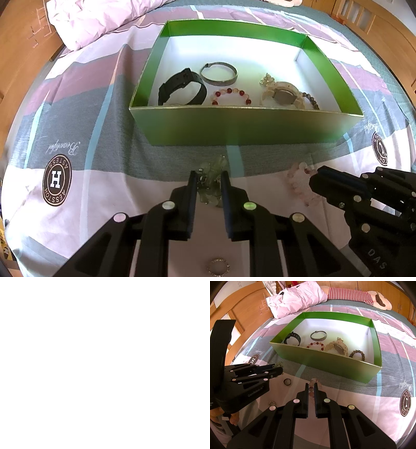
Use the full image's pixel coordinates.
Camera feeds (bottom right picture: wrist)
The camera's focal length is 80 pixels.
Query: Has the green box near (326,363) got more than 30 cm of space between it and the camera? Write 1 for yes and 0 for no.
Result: 0
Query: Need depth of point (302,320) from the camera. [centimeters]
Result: 29.9
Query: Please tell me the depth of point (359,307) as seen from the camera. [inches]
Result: 16.3
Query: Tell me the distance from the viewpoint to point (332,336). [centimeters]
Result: 25.9
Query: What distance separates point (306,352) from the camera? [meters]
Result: 0.162
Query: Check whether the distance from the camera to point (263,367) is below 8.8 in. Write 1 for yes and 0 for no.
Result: 1
